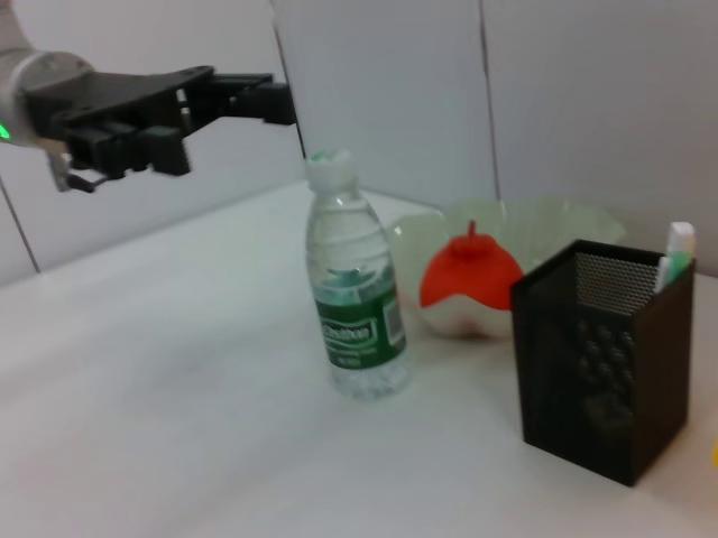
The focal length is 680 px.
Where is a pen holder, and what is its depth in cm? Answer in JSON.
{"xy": [604, 344], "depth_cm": 34.7}
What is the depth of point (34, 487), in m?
0.470
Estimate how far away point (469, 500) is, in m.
0.388
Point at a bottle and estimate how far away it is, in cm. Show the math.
Location: (350, 268)
Opposite edges: (324, 153), (378, 397)
Apparent size = √((378 - 324)² + (397 - 153)²) = 250 px
True size ≈ 17.8 cm
Depth = focal length × true size / apparent size = 680 × 17.8 / 250 = 48.4 cm
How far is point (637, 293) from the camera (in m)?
0.401
